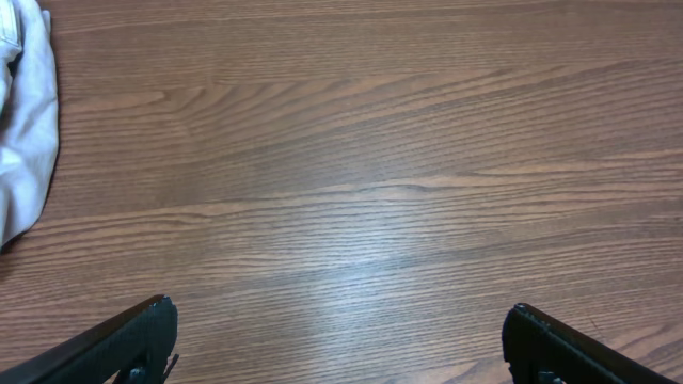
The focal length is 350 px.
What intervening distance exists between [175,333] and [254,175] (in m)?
0.226

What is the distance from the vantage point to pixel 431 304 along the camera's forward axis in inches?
11.37

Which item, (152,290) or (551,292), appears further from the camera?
(551,292)

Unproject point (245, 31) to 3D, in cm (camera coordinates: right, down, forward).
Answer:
(-10.5, -17.5, 37.3)

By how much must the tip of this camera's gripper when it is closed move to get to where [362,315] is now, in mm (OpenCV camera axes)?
(17, 65, 185)

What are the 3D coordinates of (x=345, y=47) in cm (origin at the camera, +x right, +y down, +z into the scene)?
(0.3, -15.9, 37.8)

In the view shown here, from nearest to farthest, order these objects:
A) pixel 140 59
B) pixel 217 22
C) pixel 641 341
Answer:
pixel 641 341 < pixel 140 59 < pixel 217 22

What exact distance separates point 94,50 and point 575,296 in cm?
51.5

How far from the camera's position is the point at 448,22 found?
16.04 inches

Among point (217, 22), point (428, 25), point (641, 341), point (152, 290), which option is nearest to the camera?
point (152, 290)

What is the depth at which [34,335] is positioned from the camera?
252 millimetres

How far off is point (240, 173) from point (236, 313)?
0.393ft

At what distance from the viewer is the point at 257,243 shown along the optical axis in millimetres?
292

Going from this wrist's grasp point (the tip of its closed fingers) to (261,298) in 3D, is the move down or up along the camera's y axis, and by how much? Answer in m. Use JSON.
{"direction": "down", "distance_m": 0.050}

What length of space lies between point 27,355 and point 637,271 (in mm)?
507

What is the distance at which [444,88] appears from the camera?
0.372 m

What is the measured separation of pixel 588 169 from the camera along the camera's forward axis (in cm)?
35.3

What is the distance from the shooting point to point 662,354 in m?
0.294

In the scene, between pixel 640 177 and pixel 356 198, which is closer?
pixel 356 198

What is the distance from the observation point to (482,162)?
34.3 centimetres

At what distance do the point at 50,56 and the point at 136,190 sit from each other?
0.160m

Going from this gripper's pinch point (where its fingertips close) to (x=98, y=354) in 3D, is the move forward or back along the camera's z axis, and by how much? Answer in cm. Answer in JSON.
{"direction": "back", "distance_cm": 2.9}

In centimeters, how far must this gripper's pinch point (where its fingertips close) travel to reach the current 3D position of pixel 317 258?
20.0

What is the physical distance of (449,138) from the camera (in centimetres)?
35.0

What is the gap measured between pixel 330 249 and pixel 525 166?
214 mm

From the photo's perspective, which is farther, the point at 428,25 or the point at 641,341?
the point at 428,25

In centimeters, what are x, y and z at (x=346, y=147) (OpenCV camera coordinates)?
(0.3, -4.3, 33.4)
